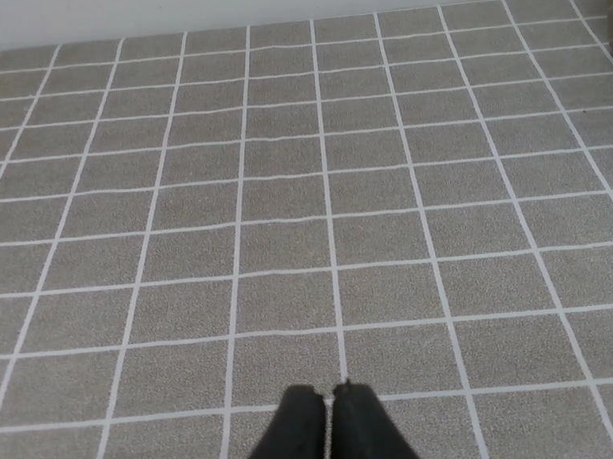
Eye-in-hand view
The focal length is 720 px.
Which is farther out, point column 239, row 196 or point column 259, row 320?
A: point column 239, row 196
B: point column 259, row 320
A
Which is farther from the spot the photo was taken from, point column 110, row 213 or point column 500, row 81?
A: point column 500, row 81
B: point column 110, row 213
A
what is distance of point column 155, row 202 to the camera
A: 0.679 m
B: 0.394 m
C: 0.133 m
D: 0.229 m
B
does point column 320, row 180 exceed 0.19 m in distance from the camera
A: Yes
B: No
A
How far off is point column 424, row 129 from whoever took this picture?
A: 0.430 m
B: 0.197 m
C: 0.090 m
A
